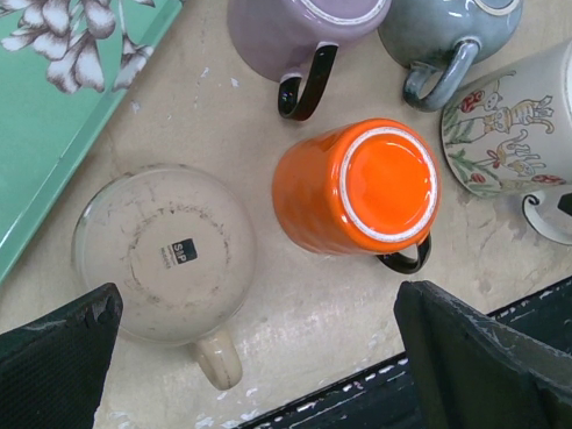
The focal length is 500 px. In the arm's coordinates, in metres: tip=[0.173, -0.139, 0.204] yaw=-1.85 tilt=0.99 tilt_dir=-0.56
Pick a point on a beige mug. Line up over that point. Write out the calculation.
Beige mug: at (165, 254)
Where the gripper would land: (194, 278)
Gap right in the image ≈ -0.014 m
Gap up in the image ≈ 0.012 m
Image right, in the arm's axes = (cos(yaw), sin(yaw)) = (cos(-1.85), sin(-1.85)) = (-0.276, -0.961)
Image up, in the arm's axes = (-sin(yaw), cos(yaw)) = (0.961, -0.276)
Move = gap right · image right + gap up · image up = -0.014 · (-0.276, -0.961) + 0.012 · (0.961, -0.276) = (0.015, 0.010) m
New position = tip + move = (0.173, -0.139) + (0.015, 0.010) = (0.188, -0.129) m
Length of the move = √(0.015² + 0.010²) = 0.018 m
Lined up before the move (within 0.02 m)? 0.018 < 0.02, so yes
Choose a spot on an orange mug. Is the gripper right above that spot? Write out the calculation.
Orange mug: at (359, 186)
Where the gripper would land: (194, 278)
Gap right in the image ≈ 0.097 m
Gap up in the image ≈ 0.052 m
Image right, in the arm's axes = (cos(yaw), sin(yaw)) = (cos(-1.85), sin(-1.85)) = (-0.276, -0.961)
Image up, in the arm's axes = (-sin(yaw), cos(yaw)) = (0.961, -0.276)
Move = gap right · image right + gap up · image up = 0.097 · (-0.276, -0.961) + 0.052 · (0.961, -0.276) = (0.023, -0.108) m
New position = tip + move = (0.173, -0.139) + (0.023, -0.108) = (0.196, -0.247) m
Length of the move = √(0.023² + (-0.108)²) = 0.110 m
Lined up (within 0.02 m)? 0.110 ≥ 0.02, so no
